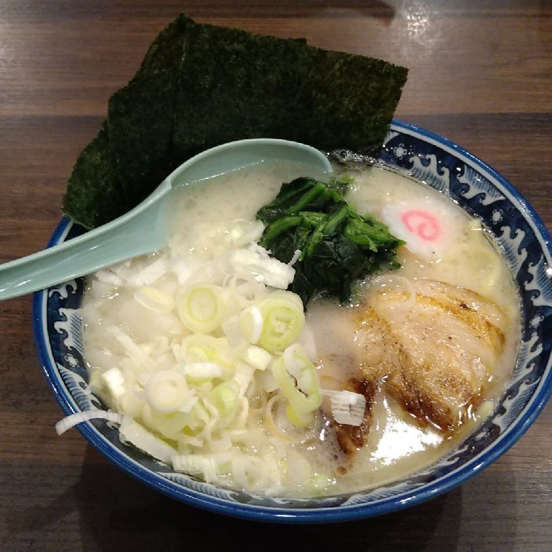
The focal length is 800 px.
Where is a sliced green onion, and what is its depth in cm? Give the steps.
Pixel: (290, 381)
Opposite edges: (282, 357), (311, 411)
Size in pixels = √((311 - 282)² + (411 - 357)²) = 61 px
True size ≈ 2.4 cm
Depth = focal length × true size / size in pixels = 800 × 2.4 / 61 = 31.5 cm
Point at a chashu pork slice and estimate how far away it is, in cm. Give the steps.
Pixel: (432, 347)
Opposite edges: (368, 293), (482, 392)
Size in pixels = √((482 - 368)² + (392 - 293)²) = 151 px
True size ≈ 6.3 cm
Depth = focal length × true size / size in pixels = 800 × 6.3 / 151 = 33.4 cm
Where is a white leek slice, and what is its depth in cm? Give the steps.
Pixel: (85, 418)
Opposite edges: (55, 424), (121, 414)
Size in pixels = √((121 - 55)² + (424 - 414)²) = 67 px
True size ≈ 2.4 cm
Depth = focal length × true size / size in pixels = 800 × 2.4 / 67 = 28.7 cm
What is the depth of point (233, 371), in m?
0.317
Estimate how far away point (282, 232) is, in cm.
37.1
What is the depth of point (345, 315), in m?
0.358
